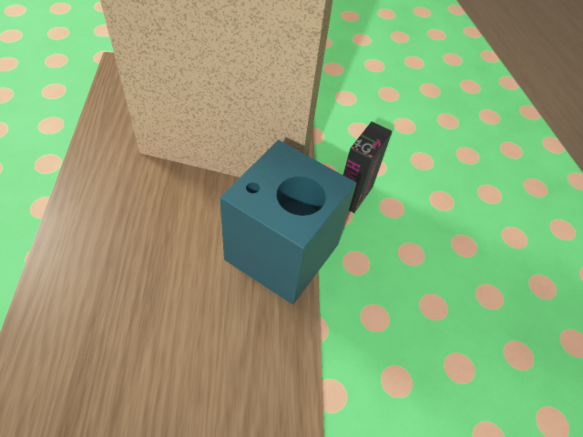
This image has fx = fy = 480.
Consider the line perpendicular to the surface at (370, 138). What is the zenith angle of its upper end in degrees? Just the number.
0
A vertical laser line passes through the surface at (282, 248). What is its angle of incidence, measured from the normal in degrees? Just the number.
90
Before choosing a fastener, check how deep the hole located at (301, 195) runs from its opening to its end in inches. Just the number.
1
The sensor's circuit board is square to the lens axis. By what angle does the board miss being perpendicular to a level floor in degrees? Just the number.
55
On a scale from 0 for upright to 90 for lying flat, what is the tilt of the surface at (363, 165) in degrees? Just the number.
0
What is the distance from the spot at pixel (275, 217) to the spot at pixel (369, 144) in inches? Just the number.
4
